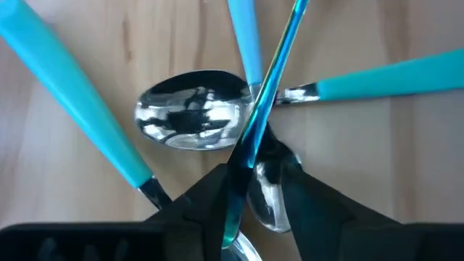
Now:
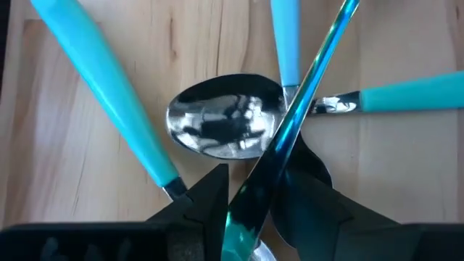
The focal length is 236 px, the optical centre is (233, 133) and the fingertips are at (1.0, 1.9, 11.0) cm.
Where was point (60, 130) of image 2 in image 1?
[16, 134]
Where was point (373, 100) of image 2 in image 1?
[328, 90]
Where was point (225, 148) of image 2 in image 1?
[188, 138]
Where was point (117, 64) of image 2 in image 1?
[77, 66]
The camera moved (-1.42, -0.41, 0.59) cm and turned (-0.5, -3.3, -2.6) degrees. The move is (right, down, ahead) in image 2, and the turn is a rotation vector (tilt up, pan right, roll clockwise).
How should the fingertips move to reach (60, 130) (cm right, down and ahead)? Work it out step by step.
In image 1: (16, 134)
Lens distortion: small
Without the rotation = (16, 134) rotated by (0.5, 3.3, 2.6) degrees = (40, 123)
Shift in x = 40 - 60 = -20 px
Pixels from centre = 40 - 233 = -193 px
Depth = (focal length * move right - pixels from centre * move ahead) / shift = (236 * (-1.42) - (-193) * 0.59) / (-20) = (-335.12 - (-113.87)) / (-20) = -221.25 / (-20) = 11.1 cm
Right of the camera: about -8.3 cm
Down from the camera: about -0.1 cm
From the fingertips = (right, down, depth) - fingertips = (-8.3, -0.1, 11.1) - (1.0, 1.9, 11.0) = (-9.3, -2.0, 0.1) cm
Is that point where the fingertips would close? no
